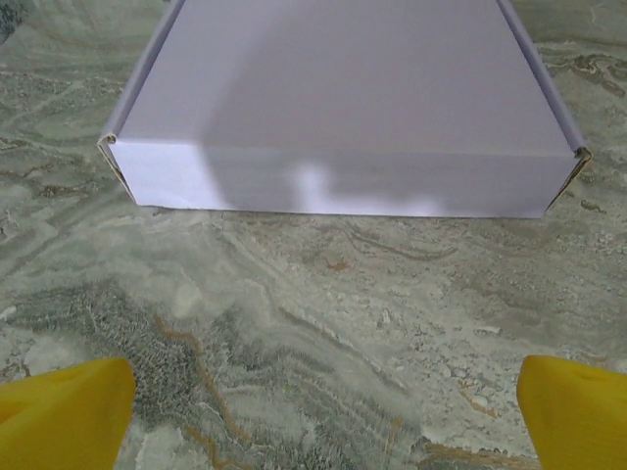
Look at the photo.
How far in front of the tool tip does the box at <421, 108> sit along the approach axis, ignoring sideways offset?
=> Approx. 11.1 cm.
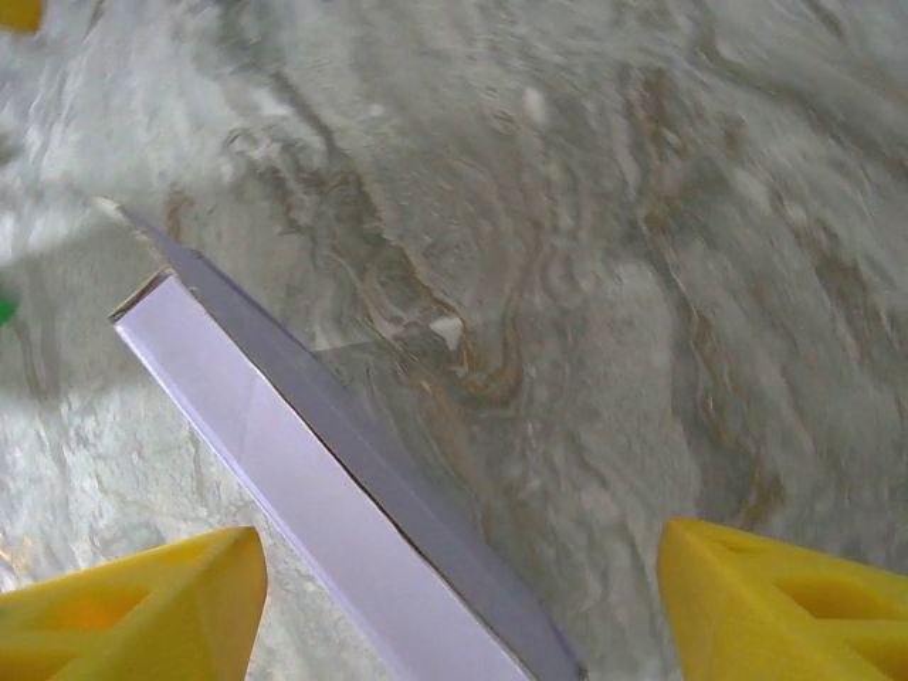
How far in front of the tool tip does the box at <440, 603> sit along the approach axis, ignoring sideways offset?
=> Approx. 4.5 cm.
